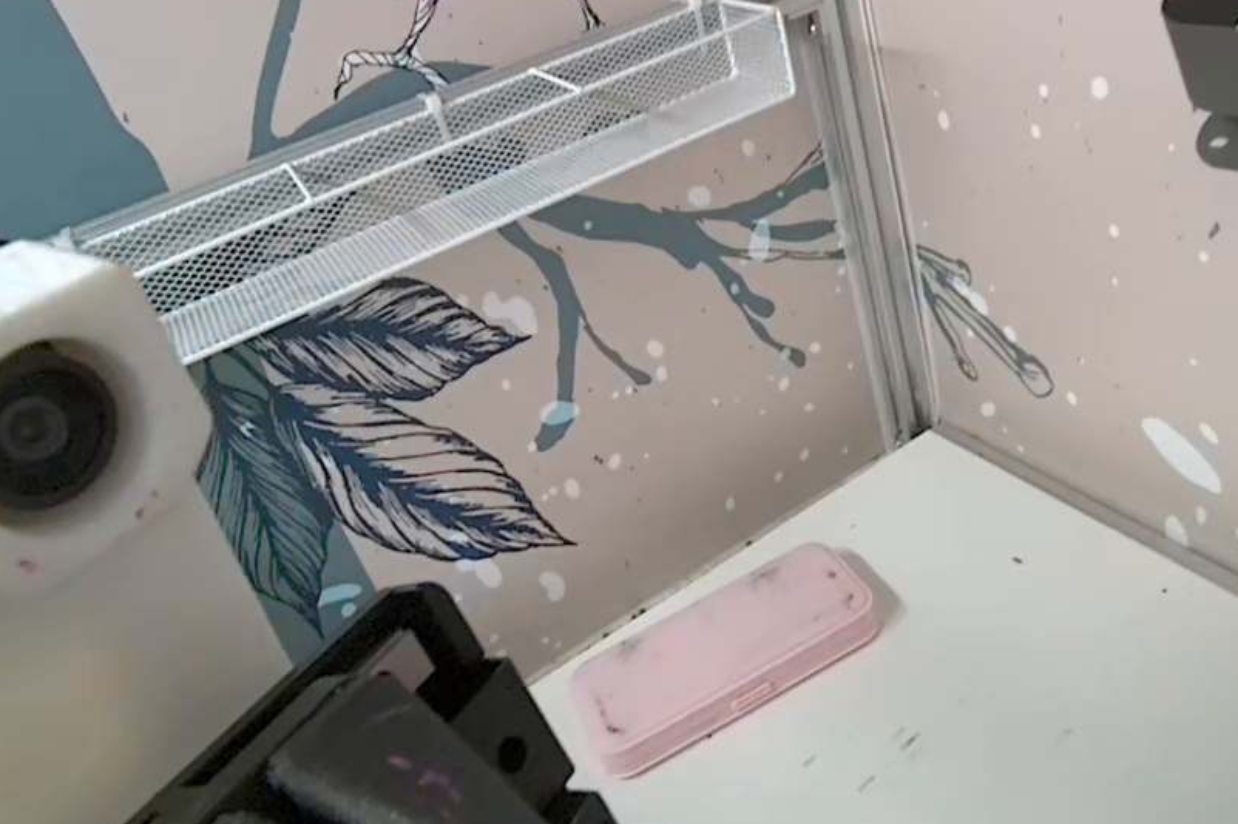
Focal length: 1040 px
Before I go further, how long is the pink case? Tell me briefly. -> close to 202 mm
